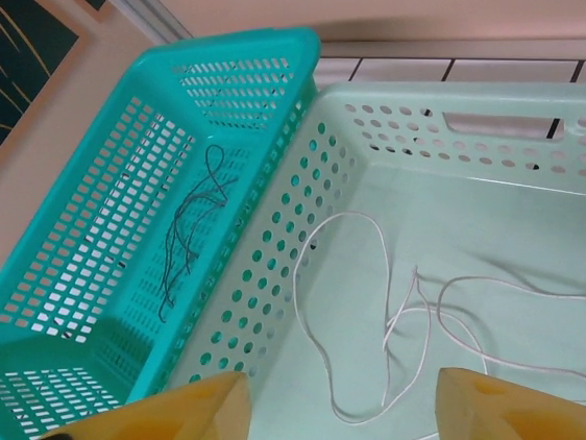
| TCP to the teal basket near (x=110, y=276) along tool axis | 30.1 cm |
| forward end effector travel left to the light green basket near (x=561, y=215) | 16.8 cm |
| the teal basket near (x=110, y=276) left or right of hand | Left |
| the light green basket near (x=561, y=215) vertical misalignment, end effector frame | Down by 2.8 cm |
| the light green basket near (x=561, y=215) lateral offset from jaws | Right by 14.0 cm |
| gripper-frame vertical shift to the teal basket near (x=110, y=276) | Down by 15.5 cm |
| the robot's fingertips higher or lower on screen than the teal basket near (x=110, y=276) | Lower |
